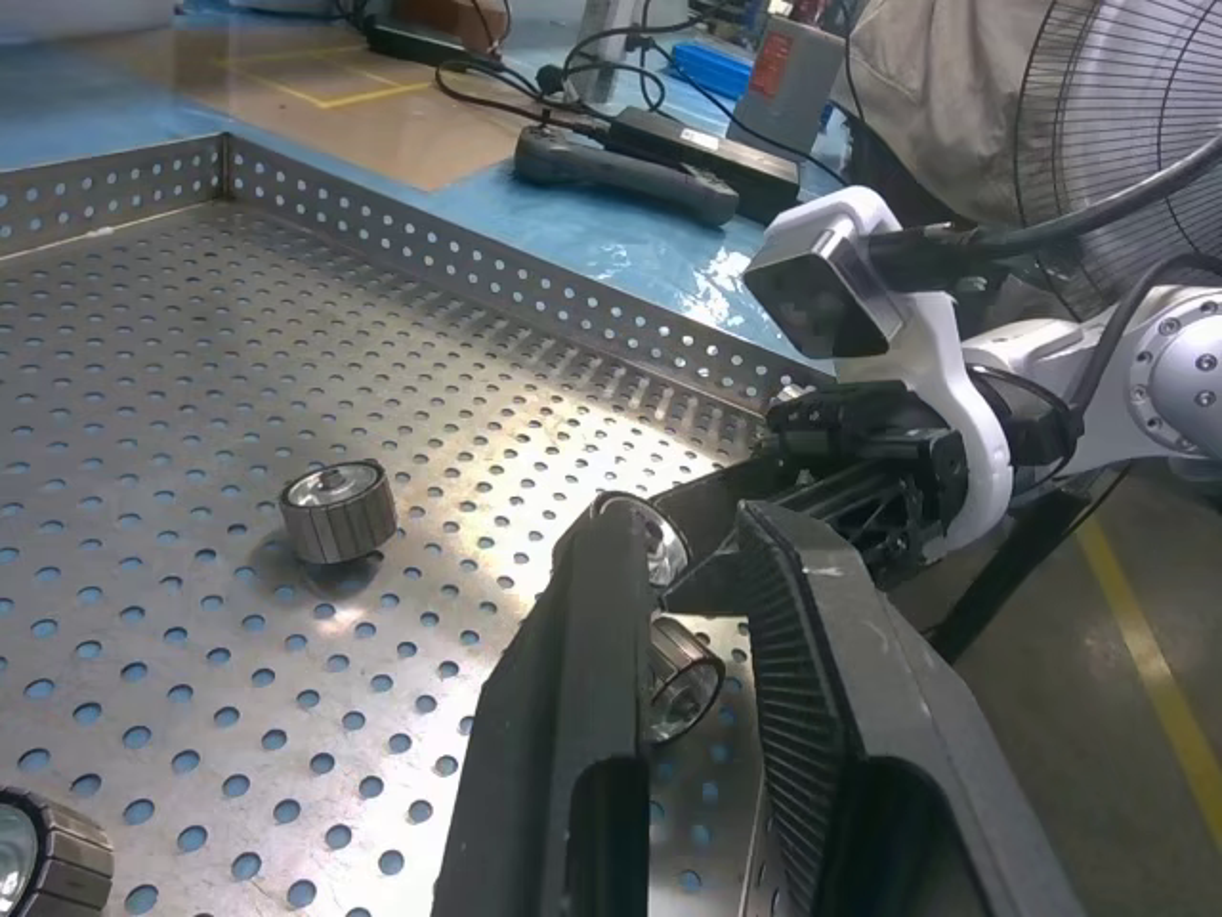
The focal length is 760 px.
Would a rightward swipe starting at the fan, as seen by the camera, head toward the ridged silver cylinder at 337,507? No
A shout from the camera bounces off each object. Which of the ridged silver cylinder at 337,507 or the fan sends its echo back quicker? The ridged silver cylinder
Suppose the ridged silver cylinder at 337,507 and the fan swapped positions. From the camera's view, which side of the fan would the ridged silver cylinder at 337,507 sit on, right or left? Right
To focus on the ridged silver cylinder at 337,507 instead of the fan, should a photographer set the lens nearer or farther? Nearer
